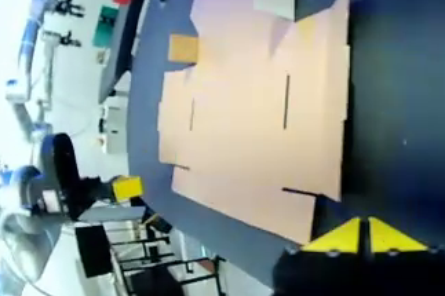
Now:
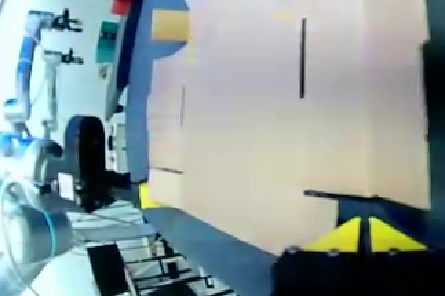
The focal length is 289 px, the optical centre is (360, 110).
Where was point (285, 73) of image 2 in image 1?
[273, 113]
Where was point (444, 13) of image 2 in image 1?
[367, 95]
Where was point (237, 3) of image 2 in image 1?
[240, 46]
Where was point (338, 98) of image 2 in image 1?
[304, 136]
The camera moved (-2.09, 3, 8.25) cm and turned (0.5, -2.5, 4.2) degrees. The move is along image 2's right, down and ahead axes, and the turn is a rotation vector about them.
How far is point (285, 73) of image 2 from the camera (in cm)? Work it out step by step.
Same point in image 1: (273, 113)
Lens distortion: small
With the camera's turn undone = (273, 113) rotated by (-0.5, 2.5, -4.2) degrees = (287, 121)
Shift in y = 121 - 73 = 48 px
Pixels from centre = 121 - 110 = 11 px
Depth = (focal length * move down - pixels from centre * move ahead) / shift = (289 * 3 - 11 * 8.25) / 48 = (867 - 90.75) / 48 = 776.25 / 48 = 16.2 cm
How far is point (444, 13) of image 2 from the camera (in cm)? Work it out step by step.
Same point in image 1: (367, 95)
Lens distortion: too large to triangulate
Depth by eye ~ 10.6 cm
